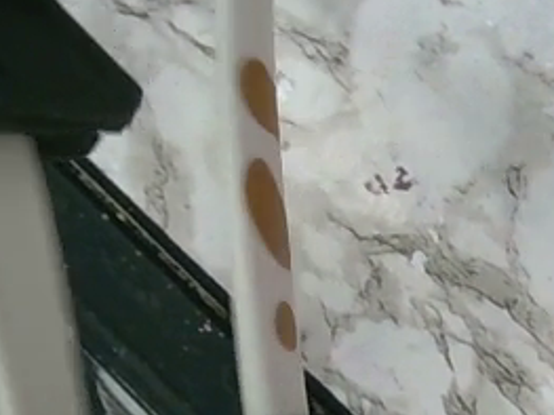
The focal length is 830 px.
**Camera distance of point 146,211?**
15.6 in

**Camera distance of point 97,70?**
7.8 in

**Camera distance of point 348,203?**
13.9 in

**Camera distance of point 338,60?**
13.8 in

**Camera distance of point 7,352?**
6.4 in

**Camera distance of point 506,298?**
12.9 in

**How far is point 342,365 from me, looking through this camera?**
14.2 in

